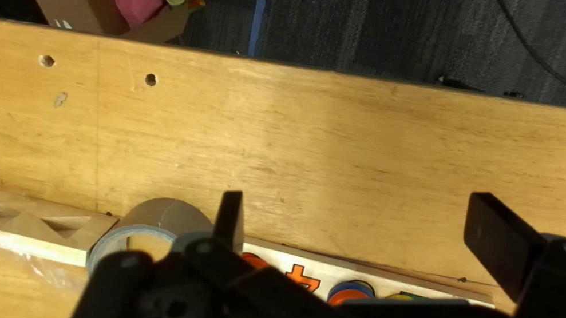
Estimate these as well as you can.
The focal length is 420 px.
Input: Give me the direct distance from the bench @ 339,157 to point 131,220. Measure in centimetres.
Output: Around 16.0cm
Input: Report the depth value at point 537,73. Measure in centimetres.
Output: Around 114.0cm
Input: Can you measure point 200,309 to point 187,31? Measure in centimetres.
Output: Around 117.6cm
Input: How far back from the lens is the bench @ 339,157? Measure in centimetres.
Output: Around 31.4cm
